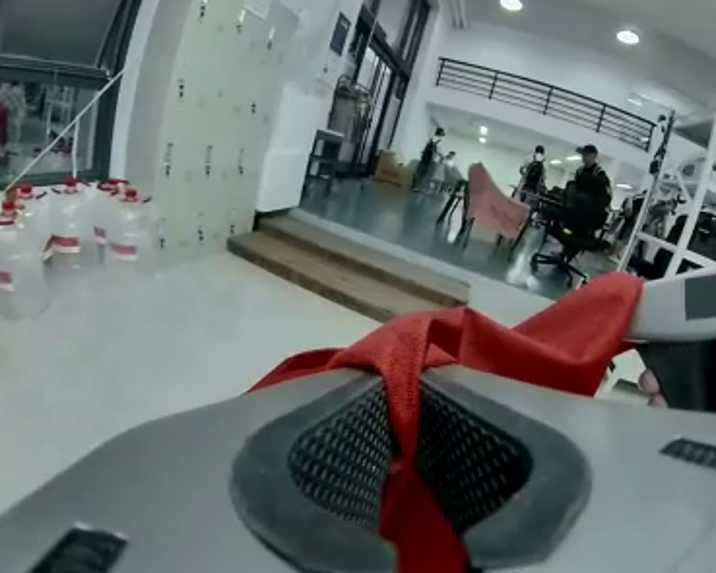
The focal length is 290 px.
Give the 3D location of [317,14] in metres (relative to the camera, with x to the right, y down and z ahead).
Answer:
(-0.477, -2.534, 2.027)

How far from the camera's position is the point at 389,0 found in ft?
10.488

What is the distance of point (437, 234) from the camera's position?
287.3 centimetres

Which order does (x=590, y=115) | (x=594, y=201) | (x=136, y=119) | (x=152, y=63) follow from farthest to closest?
(x=590, y=115), (x=594, y=201), (x=136, y=119), (x=152, y=63)

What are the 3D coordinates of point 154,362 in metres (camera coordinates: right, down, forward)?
(-0.819, 0.333, 1.095)

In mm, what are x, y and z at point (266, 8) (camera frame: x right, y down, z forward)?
(-631, -1654, 1267)

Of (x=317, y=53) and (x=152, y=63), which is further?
(x=317, y=53)

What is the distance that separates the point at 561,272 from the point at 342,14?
12.131 ft

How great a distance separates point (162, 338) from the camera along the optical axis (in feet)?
3.972

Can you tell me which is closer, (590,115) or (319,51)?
(319,51)

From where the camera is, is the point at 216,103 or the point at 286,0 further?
the point at 286,0

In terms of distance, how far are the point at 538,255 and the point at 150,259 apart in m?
3.298

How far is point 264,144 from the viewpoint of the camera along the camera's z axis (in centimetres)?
191.1

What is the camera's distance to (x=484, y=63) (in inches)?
160.16

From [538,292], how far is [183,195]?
2.522m

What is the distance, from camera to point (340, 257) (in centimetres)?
209.3

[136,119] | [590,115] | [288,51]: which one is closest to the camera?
[136,119]

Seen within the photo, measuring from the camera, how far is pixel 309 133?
222.3cm

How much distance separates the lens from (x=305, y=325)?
159.7 cm

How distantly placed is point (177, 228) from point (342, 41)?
8.788ft

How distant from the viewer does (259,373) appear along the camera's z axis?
1.235 metres

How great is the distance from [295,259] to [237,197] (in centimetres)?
60.4

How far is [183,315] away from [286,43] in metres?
1.820
